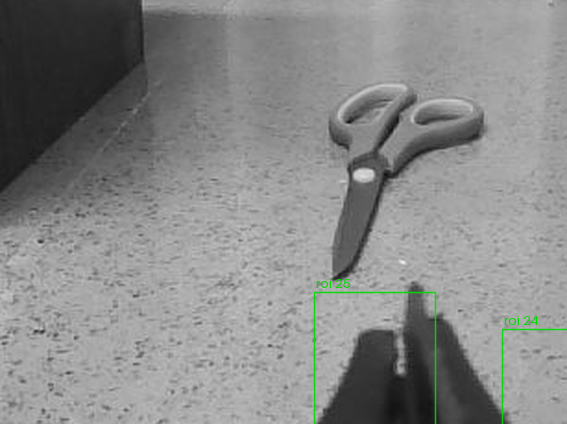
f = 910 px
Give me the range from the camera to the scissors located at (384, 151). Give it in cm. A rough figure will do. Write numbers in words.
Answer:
forty-three centimetres
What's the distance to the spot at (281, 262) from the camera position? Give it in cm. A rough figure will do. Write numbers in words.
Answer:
thirty-five centimetres
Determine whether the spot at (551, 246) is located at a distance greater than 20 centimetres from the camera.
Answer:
yes
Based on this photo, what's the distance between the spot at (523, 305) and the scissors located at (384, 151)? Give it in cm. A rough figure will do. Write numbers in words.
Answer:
thirteen centimetres
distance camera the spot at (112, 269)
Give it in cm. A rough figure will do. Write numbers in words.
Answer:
thirty-five centimetres
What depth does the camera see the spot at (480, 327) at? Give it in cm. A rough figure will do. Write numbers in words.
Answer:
thirty-one centimetres
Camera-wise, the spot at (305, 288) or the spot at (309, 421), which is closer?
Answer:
the spot at (309, 421)
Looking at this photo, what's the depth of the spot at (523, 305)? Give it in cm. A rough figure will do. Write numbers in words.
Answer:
thirty-two centimetres
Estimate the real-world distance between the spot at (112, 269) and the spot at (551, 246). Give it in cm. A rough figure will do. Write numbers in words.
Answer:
seventeen centimetres
